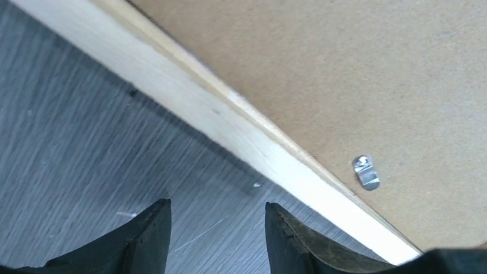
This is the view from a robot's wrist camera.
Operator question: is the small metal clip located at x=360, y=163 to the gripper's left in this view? No.
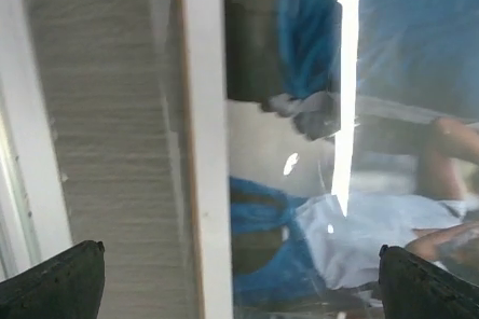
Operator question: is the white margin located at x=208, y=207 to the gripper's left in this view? Yes.
